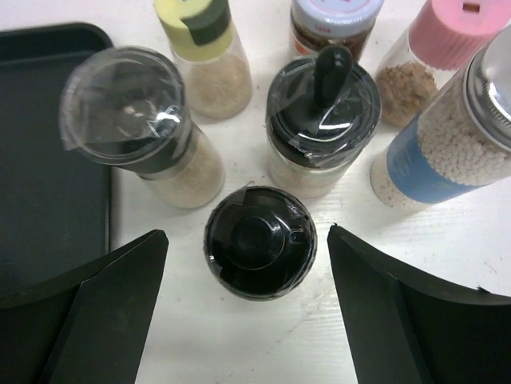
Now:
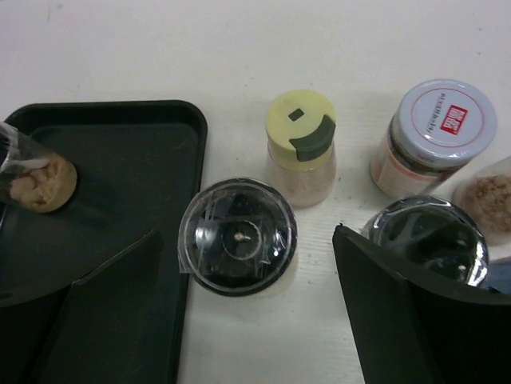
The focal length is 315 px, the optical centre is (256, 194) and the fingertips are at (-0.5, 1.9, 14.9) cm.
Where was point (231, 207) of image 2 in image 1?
[114, 76]
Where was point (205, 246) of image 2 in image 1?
[89, 117]
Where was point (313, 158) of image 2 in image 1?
[210, 41]
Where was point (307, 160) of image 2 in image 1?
[205, 43]
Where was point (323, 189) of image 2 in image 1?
[240, 95]
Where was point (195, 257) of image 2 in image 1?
[79, 128]
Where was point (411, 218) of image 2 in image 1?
[306, 76]
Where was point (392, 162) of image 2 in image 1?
[299, 48]
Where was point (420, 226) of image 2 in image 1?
[312, 77]
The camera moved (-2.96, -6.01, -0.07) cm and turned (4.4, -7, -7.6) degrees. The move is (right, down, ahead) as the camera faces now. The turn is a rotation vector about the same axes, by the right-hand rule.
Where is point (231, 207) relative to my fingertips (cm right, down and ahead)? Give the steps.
In image 1: (114, 76)
Lens distortion: small
Corrected for the turn = (114, 76) rotated by (-4.4, 7, 7.6) degrees = (175, 93)
Disparity in y = 93 − 207 = -114 px
Pixels from centre = 93 − 194 = -101 px
Depth = (focal length × move down − pixels from centre × move ahead) / disparity = (315 × (-6.01) − (-101) × (-0.07)) / (-114) = (-1893.15 − 7.07) / (-114) = -1900.22 / (-114) = 16.7 cm
Right of the camera = (x − centre x) × depth / focal length = (231 − 256) × 16.7 / 315 = -1.3 cm
Down from the camera = (y − centre y) × depth / focal length = (207 − 194) × 16.7 / 315 = 0.7 cm
From the fingertips = (right, down, depth) − fingertips = (-1.3, 0.7, 16.7) − (-0.5, 1.9, 14.9) = (-0.8, -1.2, 1.8) cm
Is that point where the fingertips would close? no
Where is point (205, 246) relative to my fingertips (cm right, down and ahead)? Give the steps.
In image 1: (89, 117)
Lens distortion: small
Corrected for the turn = (89, 117) rotated by (-4.4, 7, 7.6) degrees = (147, 128)
Disparity in y = 128 − 246 = -118 px
Pixels from centre = 128 − 194 = -66 px
Depth = (focal length × move down − pixels from centre × move ahead) / disparity = (315 × (-6.01) − (-66) × (-0.07)) / (-118) = (-1893.15 − 4.62) / (-118) = -1897.77 / (-118) = 16.1 cm
Right of the camera = (x − centre x) × depth / focal length = (205 − 256) × 16.1 / 315 = -2.6 cm
Down from the camera = (y − centre y) × depth / focal length = (246 − 194) × 16.1 / 315 = 2.7 cm
From the fingertips = (right, down, depth) − fingertips = (-2.6, 2.7, 16.1) − (-0.5, 1.9, 14.9) = (-2.1, 0.8, 1.2) cm
Is that point where the fingertips would close? maybe
